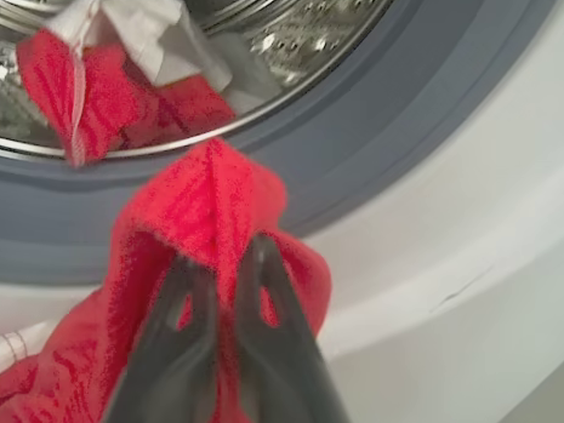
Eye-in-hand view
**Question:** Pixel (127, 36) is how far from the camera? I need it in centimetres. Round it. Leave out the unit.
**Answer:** 30

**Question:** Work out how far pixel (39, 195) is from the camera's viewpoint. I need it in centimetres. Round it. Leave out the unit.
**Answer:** 28

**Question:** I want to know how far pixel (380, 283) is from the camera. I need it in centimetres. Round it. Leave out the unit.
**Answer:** 32

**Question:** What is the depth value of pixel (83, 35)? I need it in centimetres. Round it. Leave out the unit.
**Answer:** 29

